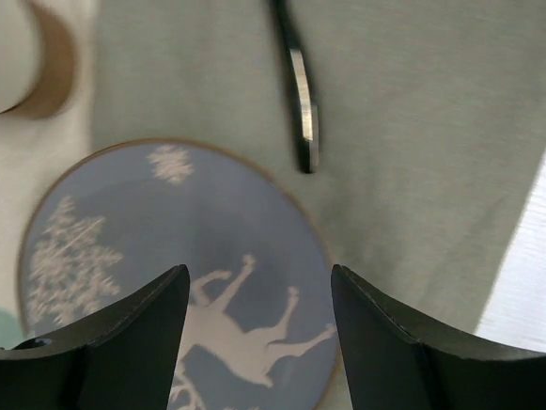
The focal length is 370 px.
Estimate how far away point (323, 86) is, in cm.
20.1
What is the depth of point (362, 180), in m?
0.205
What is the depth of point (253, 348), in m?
0.235
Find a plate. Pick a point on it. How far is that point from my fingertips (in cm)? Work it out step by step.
Where the fingertips would meet: pixel (259, 273), depth ≈ 14.9 cm
Plate: pixel (146, 207), depth ≈ 22.7 cm
Forward = object depth − fingertip depth = 22.7 − 14.9 = 7.8 cm
Right of the fingertips ≈ -7.1 cm
Down from the fingertips ≈ -3.2 cm
Distance = √(forward² + right² + down²) = √(7.8² + (-7.1)² + (-3.2)²) = 11.0 cm
